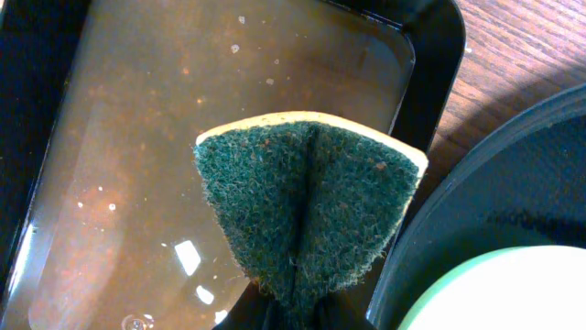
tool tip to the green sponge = 3.8 centimetres
